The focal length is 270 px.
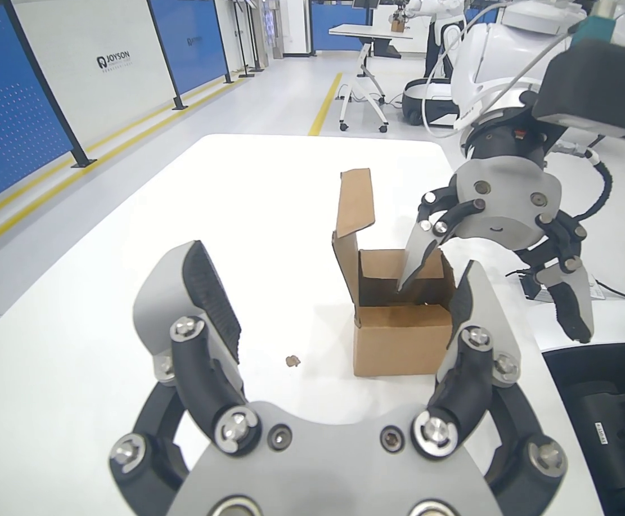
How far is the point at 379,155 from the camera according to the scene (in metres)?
0.585

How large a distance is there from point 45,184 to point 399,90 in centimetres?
379.7

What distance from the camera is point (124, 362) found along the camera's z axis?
26.6 centimetres

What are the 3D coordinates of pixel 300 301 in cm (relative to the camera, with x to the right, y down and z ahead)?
(-1.3, 4.9, 30.8)

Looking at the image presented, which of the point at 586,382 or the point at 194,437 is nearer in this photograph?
the point at 194,437

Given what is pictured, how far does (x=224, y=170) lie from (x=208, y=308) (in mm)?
518

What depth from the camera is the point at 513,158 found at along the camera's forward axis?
177 mm

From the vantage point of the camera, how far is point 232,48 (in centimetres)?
400.2

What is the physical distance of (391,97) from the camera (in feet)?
10.472

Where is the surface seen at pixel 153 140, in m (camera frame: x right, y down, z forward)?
(-1.432, -1.056, 2.450)

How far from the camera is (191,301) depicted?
89 mm

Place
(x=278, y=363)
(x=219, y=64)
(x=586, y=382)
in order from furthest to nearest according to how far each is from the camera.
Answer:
(x=219, y=64) → (x=586, y=382) → (x=278, y=363)

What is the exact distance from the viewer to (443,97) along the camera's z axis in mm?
2236

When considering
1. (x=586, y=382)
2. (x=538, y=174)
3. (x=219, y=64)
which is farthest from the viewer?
(x=219, y=64)

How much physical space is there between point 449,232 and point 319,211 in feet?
0.905

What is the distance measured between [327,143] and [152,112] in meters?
3.124

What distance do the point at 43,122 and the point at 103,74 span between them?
70.2 cm

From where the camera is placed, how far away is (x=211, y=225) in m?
0.419

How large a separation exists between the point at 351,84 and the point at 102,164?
7.829 ft

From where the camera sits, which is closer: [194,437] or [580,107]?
[580,107]

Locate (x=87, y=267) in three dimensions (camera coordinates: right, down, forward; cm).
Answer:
(-29.7, 1.3, 36.5)

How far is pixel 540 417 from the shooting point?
20.2cm

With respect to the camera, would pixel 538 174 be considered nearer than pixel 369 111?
Yes
